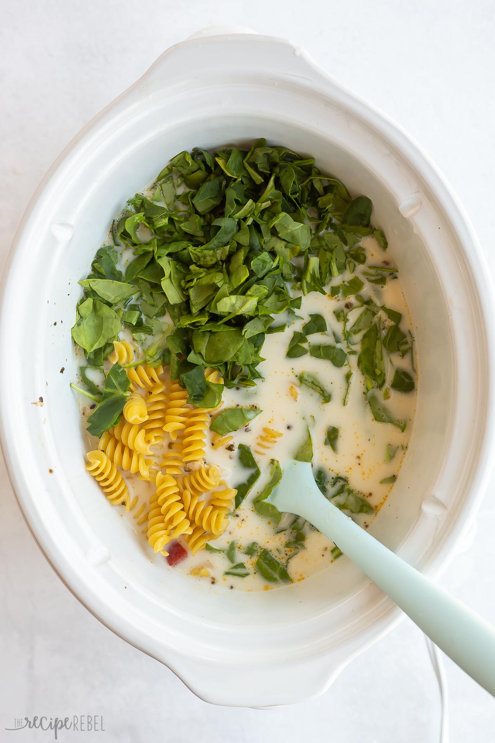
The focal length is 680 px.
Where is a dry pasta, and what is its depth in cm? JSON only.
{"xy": [108, 478], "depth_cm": 39.2}
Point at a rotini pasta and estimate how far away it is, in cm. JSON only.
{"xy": [171, 505], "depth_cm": 38.7}
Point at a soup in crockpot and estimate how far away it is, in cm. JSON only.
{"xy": [243, 362], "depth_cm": 38.4}
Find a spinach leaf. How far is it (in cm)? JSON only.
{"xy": [110, 402], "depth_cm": 38.8}
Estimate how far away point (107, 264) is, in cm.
38.8
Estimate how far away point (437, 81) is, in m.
0.42
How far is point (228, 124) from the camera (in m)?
0.37
